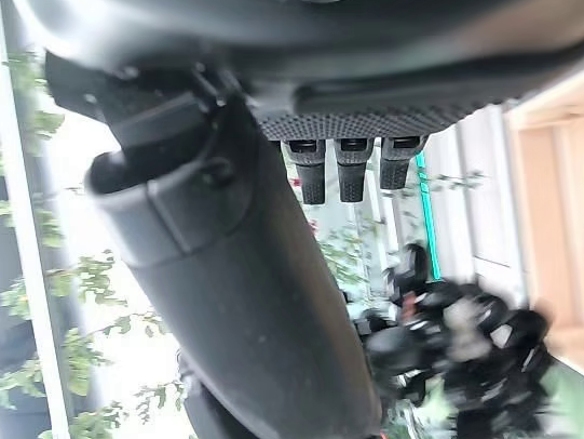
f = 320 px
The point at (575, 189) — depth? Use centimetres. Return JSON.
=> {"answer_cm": 45.0}
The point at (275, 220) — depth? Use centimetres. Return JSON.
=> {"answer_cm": 6.1}
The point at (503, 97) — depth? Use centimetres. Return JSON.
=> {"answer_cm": 5.6}
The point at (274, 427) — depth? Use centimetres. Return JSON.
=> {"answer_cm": 7.9}
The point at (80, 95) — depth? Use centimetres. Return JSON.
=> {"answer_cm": 5.3}
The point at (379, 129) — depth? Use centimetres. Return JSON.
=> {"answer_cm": 8.1}
